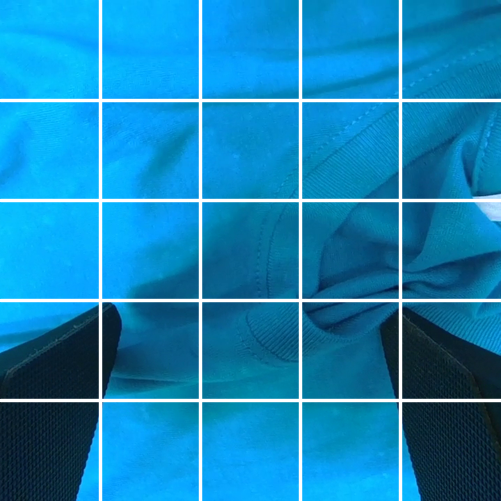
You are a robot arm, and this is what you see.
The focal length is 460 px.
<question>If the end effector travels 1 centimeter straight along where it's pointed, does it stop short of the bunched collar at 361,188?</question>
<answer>Yes</answer>
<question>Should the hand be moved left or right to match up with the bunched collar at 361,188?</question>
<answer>right</answer>
